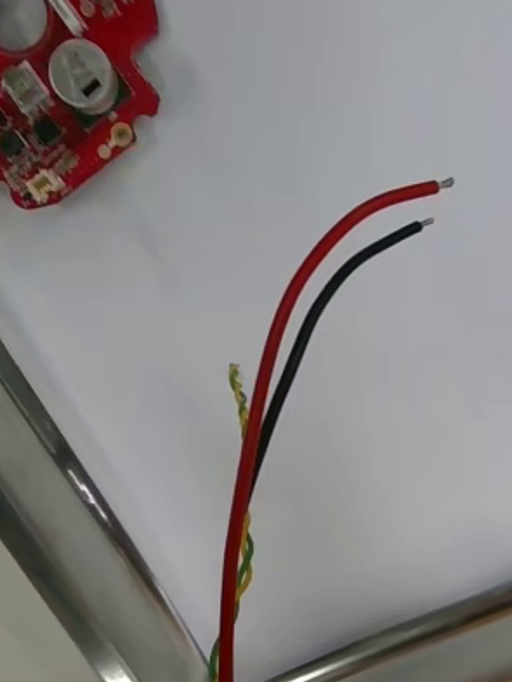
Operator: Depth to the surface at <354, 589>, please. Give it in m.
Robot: 0.232
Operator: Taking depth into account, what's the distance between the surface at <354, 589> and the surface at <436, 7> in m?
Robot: 0.178
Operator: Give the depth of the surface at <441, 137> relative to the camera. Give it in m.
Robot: 0.198
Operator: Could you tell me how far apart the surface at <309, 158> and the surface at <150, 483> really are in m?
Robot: 0.115
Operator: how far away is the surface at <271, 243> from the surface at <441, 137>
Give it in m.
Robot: 0.055
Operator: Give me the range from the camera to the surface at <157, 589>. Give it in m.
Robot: 0.237
